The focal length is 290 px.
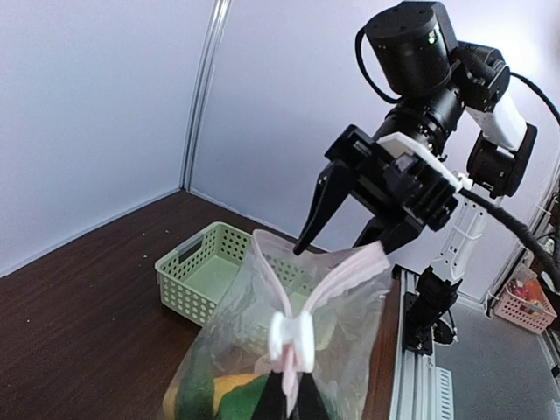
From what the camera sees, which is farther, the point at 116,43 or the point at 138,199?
the point at 138,199

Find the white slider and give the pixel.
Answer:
[292,339]

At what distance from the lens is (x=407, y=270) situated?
0.80m

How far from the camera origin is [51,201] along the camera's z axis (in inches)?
18.64

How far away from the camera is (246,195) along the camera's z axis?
871 millimetres

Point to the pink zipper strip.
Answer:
(344, 276)

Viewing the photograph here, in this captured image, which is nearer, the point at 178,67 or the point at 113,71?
the point at 113,71

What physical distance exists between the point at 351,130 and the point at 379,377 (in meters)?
0.43

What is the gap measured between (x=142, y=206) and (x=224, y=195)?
0.26m

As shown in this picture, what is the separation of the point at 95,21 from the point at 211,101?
44.5 centimetres

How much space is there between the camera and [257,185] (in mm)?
850

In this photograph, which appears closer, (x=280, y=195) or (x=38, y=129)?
(x=38, y=129)

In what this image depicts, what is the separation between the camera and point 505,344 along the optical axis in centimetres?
57.3

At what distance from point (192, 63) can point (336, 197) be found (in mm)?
738

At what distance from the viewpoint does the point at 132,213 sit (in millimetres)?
690

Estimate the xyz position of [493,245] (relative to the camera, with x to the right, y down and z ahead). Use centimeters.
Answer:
(56.5, 7.2, 66.9)

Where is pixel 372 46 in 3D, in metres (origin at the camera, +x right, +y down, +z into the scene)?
(0.064, -0.129, 0.189)

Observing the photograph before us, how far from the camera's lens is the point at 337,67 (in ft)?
2.20

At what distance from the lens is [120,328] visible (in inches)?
15.60
